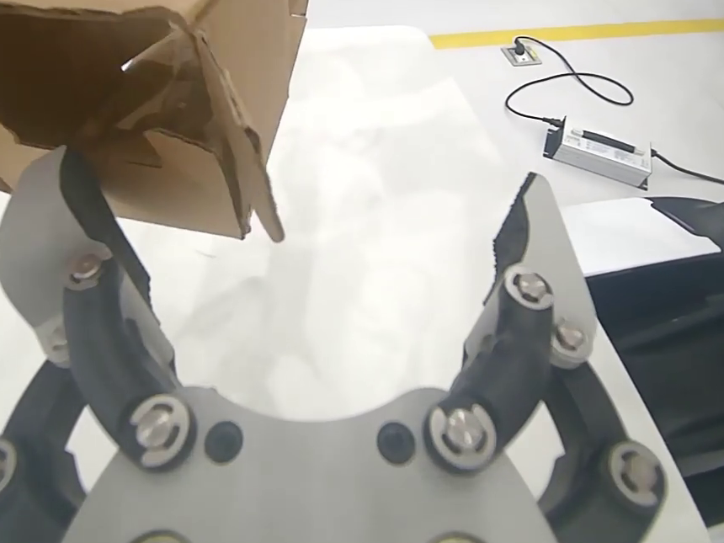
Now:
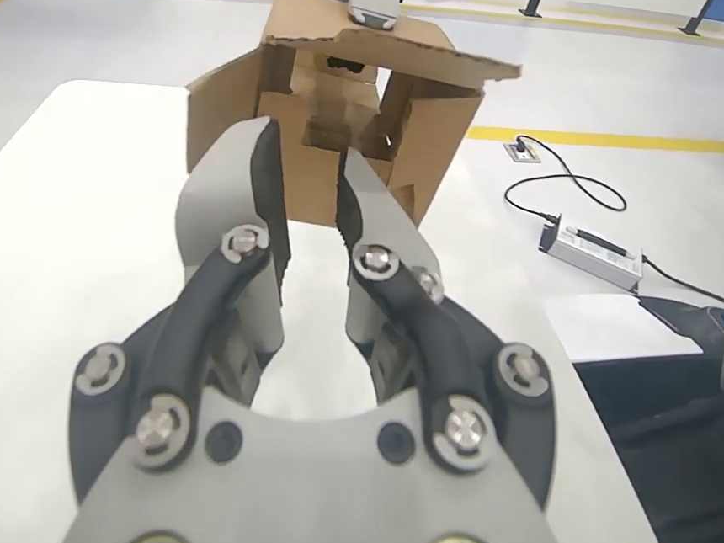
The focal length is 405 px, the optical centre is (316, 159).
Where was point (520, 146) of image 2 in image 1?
[519, 49]
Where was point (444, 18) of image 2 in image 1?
out of view
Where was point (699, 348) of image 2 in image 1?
[716, 247]
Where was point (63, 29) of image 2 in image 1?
out of view
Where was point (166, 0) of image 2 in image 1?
out of view
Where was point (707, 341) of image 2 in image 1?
out of view
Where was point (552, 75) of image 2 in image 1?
out of view
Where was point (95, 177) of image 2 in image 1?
hidden
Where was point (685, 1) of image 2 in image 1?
out of view
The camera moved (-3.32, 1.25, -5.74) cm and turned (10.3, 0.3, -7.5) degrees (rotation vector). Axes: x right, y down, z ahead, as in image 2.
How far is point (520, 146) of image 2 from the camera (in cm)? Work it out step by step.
In image 1: (519, 49)
Lens distortion: small
With the camera's turn undone = (519, 49) rotated by (-10.3, -0.3, 7.5) degrees = (519, 150)
Disparity in y = 150 - 146 = 4 px, too small to triangulate
Estimated depth ≈ 167.3 cm
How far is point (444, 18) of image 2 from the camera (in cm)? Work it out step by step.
In image 1: out of view, so can't triangulate
Estimated depth ≈ 287.6 cm
